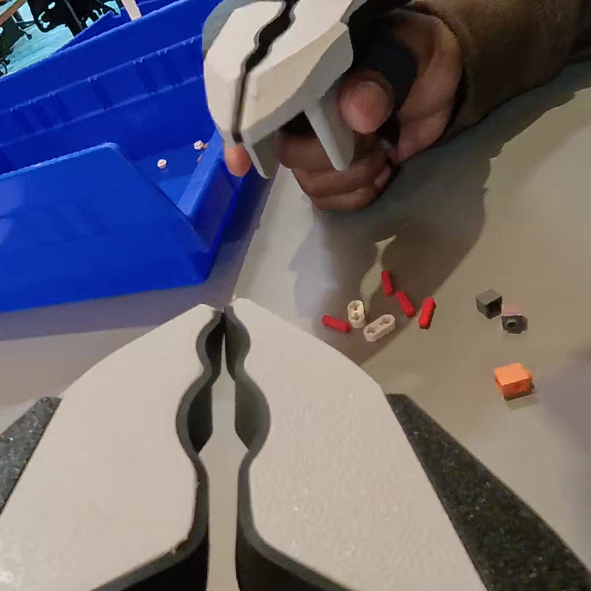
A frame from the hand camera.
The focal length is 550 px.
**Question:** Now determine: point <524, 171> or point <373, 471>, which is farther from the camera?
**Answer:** Point <524, 171>.

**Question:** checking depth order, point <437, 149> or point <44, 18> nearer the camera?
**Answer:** Point <437, 149>.

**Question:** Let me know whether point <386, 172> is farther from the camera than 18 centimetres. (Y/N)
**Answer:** Y.

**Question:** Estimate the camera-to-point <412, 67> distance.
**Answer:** 25.1 centimetres.

